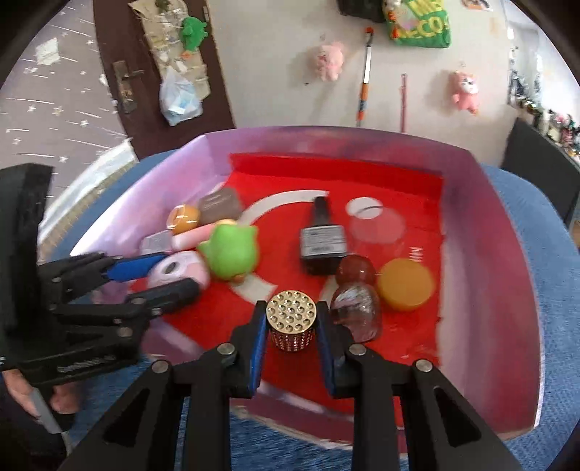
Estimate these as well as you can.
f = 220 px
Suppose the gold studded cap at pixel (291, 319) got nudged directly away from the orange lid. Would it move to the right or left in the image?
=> left
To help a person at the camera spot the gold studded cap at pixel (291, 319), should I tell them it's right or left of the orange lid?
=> left
